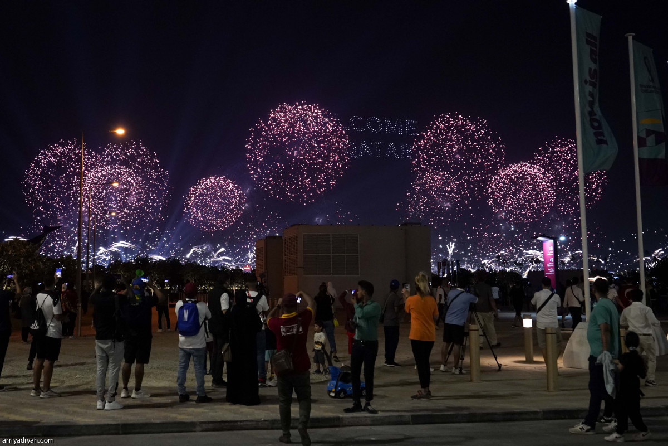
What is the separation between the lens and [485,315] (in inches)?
652

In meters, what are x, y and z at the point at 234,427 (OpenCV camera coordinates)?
(-1.22, 2.49, 8.68)

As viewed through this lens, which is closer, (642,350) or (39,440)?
(39,440)

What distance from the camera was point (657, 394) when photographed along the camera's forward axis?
1057 cm

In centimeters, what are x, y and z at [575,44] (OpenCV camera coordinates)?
(491, -361, 1441)

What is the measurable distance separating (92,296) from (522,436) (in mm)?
6028

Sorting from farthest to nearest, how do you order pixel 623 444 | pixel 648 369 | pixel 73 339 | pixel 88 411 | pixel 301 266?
pixel 301 266 → pixel 73 339 → pixel 648 369 → pixel 88 411 → pixel 623 444

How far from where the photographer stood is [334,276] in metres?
50.7

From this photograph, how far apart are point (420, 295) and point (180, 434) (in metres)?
4.10

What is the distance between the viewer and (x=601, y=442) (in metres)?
7.66

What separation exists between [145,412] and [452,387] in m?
5.00

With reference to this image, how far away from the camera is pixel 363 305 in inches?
378

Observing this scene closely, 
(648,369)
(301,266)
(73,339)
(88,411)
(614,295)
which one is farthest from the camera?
(301,266)

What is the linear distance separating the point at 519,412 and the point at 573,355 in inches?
204

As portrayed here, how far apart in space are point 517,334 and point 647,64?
32.9 ft

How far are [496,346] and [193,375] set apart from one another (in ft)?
27.7

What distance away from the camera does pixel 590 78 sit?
560 inches

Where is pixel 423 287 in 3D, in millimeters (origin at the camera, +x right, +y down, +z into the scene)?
(1352, 981, 10742)

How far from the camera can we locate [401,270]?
51.2 meters

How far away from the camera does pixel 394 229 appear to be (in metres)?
52.3

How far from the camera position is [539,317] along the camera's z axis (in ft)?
44.4

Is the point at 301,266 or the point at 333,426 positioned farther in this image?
the point at 301,266

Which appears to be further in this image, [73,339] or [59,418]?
[73,339]
